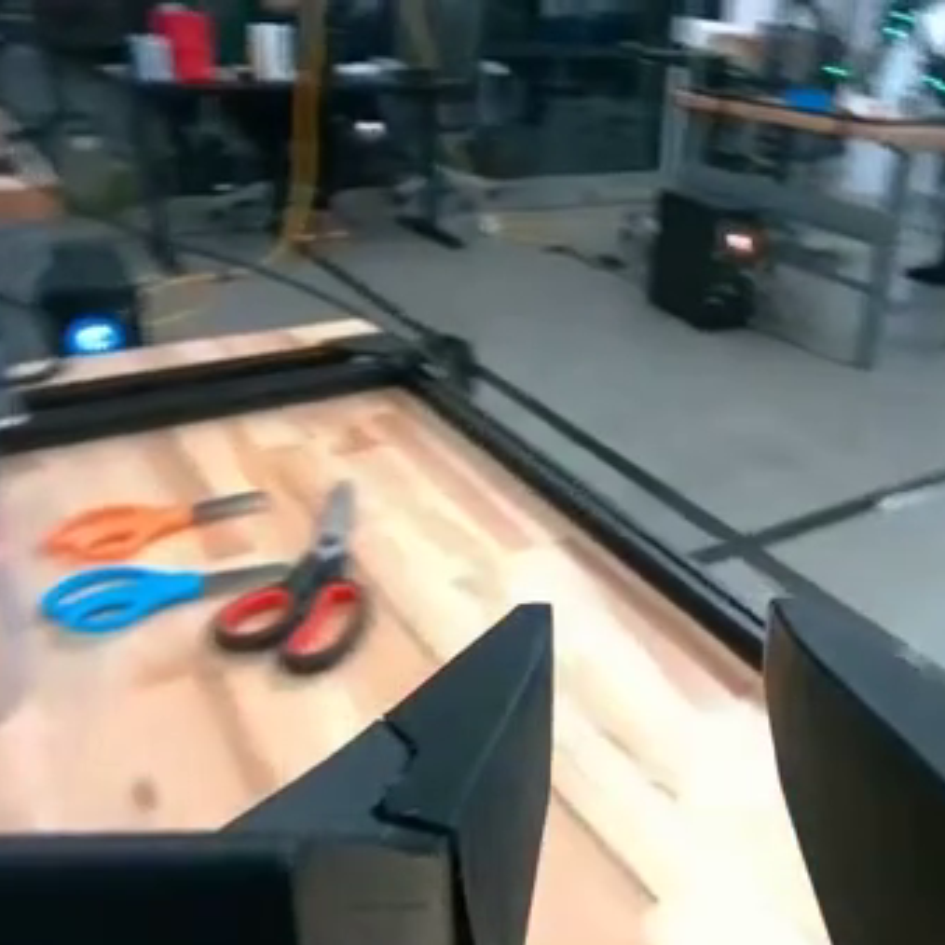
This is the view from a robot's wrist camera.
(1) Is the red-handled scissors seen at column 294, row 616 to your left, gripper-wise?
[a] Yes
[b] No
Solution: [a]
(2) Can you tell how far the red-handled scissors seen at column 294, row 616 is from the camera?
[a] 12.9 inches
[b] 18.5 inches
[c] 9.0 inches
Solution: [b]
